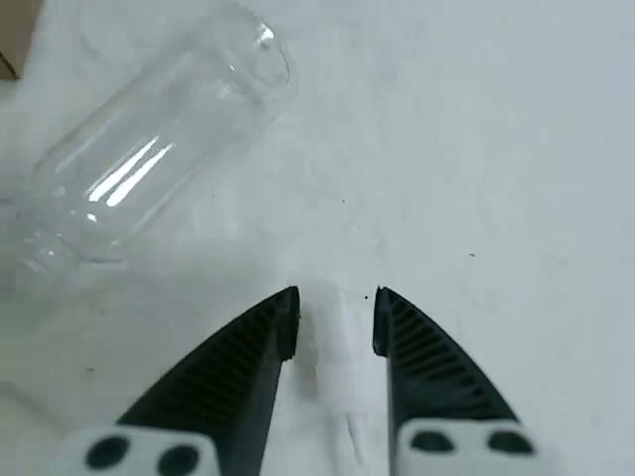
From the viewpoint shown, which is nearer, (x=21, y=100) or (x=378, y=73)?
(x=21, y=100)

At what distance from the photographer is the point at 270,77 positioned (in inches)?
8.14

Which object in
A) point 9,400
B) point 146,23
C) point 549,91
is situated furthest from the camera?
point 549,91

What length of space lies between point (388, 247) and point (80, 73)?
0.493ft

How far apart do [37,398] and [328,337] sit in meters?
0.108

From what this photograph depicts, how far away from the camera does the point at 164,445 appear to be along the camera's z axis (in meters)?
0.074

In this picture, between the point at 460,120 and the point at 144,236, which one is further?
the point at 460,120

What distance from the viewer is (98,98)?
0.186m

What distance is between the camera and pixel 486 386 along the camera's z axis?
0.303 feet

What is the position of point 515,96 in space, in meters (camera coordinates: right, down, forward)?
(0.101, -0.076, 0.242)

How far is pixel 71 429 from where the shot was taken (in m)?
0.156

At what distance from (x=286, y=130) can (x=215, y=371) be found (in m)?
0.131

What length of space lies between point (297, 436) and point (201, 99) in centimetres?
14.6

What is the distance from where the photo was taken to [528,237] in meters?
0.222

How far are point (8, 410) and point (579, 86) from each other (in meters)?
0.310

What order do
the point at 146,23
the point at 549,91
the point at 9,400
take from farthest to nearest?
the point at 549,91 > the point at 146,23 > the point at 9,400

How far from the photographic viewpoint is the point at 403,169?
213mm

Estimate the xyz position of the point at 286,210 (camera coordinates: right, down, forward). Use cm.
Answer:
(-1.8, -1.2, 19.4)

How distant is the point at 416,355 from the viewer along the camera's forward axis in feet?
0.343

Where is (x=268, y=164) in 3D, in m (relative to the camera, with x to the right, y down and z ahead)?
(-0.026, -0.033, 0.197)

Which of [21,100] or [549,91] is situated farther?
[549,91]

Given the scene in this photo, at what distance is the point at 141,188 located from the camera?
0.181 meters

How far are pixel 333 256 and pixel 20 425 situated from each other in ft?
0.426
